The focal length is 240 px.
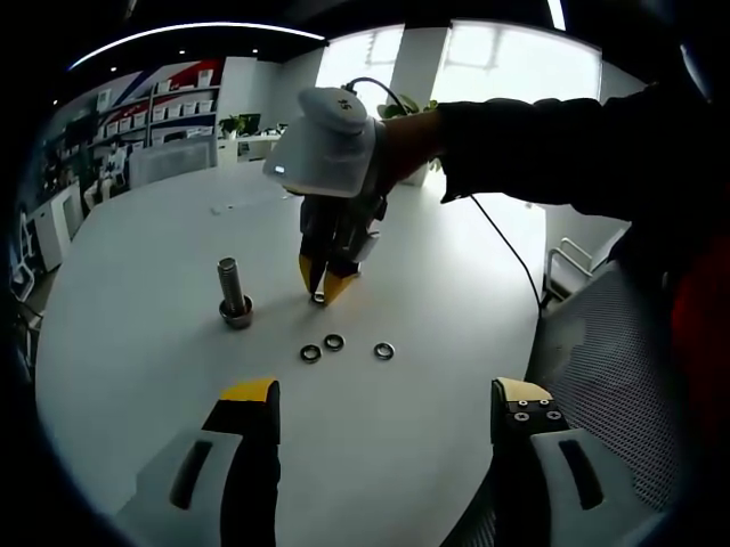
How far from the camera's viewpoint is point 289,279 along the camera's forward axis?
0.29 metres

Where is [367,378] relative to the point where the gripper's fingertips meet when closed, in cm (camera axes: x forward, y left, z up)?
(8.1, 1.0, -2.7)

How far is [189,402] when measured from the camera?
0.431 feet

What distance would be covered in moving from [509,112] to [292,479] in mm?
347

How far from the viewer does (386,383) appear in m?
0.20

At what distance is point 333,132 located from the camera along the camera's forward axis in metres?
0.12

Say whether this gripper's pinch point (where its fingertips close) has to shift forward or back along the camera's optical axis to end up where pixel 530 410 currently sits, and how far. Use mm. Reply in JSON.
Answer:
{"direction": "back", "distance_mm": 44}

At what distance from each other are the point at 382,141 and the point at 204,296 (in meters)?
0.25

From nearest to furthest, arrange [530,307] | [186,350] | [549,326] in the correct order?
[186,350] < [549,326] < [530,307]

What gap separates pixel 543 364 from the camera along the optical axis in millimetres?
228

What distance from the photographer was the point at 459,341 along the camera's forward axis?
0.25 m

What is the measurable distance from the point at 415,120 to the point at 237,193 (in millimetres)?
535

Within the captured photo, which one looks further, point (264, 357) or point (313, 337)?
point (313, 337)

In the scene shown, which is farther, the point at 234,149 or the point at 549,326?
the point at 234,149

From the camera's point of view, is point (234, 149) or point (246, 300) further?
point (234, 149)

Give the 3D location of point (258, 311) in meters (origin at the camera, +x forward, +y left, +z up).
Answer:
(0.232, 0.123, -0.033)

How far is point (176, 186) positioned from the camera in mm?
557

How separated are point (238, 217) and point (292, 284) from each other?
0.25 metres

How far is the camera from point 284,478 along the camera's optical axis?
0.11 metres

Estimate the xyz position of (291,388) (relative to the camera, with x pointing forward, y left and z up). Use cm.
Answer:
(17.3, 6.7, -8.7)

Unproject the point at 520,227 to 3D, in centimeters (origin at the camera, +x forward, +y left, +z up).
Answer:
(75.9, -53.1, 19.3)

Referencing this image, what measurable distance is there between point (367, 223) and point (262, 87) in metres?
5.93

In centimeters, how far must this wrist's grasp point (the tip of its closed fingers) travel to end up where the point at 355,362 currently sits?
9.5

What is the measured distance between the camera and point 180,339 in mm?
175

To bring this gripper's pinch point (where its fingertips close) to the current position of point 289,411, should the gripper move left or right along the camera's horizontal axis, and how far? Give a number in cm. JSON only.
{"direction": "left", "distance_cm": 6.9}

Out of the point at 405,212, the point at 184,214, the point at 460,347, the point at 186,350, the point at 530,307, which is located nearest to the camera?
the point at 186,350

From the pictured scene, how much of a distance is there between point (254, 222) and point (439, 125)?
36.3 centimetres
